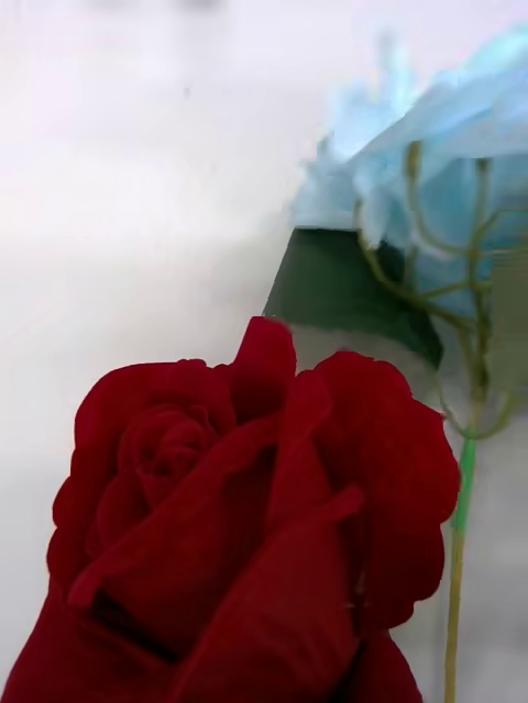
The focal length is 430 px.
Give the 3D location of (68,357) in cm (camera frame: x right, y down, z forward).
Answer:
(-7.9, 0.2, 17.7)

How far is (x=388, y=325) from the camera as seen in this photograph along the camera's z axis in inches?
6.16

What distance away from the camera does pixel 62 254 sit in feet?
0.611

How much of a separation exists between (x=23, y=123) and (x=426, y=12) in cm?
20.8

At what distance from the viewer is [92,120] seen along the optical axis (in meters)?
0.201

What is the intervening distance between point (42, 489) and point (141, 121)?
168 millimetres

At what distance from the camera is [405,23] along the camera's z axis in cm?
21.7

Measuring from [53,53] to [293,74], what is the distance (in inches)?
4.62

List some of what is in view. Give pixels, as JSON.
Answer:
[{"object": "blue flower", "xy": [439, 197]}, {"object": "red bloom", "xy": [253, 516]}]

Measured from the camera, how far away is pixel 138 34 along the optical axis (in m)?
0.211

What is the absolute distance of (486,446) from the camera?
174 mm

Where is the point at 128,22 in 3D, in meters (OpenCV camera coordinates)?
(-0.066, -0.165, 0.213)

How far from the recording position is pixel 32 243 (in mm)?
187

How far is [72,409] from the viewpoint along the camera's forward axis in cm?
17.3

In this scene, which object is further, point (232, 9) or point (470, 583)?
point (232, 9)

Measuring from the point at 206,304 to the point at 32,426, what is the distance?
0.085m

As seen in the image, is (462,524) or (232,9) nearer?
(462,524)
